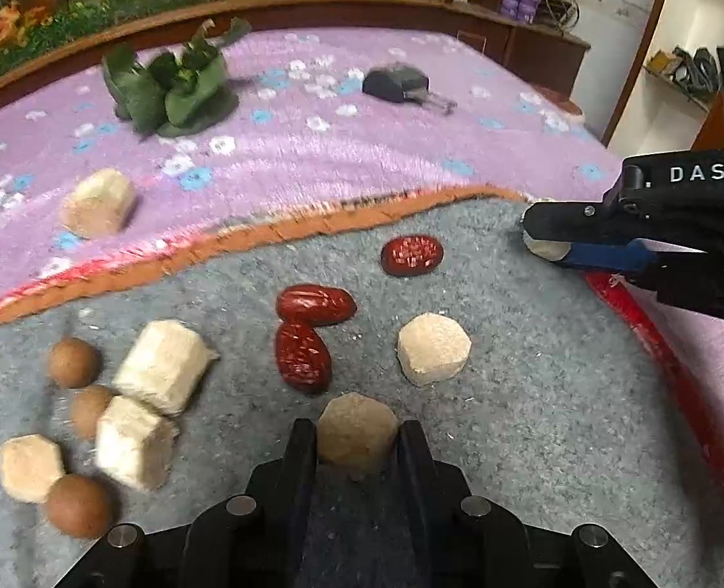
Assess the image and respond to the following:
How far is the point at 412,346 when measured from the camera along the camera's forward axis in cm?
14.6

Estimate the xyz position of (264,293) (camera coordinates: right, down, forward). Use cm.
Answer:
(-4.3, -0.1, 16.9)

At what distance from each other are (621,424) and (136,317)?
224 millimetres

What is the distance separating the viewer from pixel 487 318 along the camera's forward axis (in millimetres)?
174

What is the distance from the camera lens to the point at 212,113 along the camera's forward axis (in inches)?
11.31

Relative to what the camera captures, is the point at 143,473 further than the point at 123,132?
No

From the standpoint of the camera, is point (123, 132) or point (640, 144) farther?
point (640, 144)

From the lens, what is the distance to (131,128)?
0.291 metres

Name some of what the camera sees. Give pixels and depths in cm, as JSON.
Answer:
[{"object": "tan hexagonal chunk", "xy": [358, 437], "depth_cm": 11.2}, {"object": "grey mat", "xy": [520, 434], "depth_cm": 14.0}]

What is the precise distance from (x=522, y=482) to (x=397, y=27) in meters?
1.397

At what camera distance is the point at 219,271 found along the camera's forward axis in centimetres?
17.4

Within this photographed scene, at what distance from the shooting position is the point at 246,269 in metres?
0.176

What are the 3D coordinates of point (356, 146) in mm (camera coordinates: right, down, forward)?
(-4, -106, 269)

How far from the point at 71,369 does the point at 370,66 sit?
417 mm

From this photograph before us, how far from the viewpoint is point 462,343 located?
0.149 meters

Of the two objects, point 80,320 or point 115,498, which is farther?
point 80,320

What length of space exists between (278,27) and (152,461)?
1.269 m

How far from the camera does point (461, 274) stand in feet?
0.620
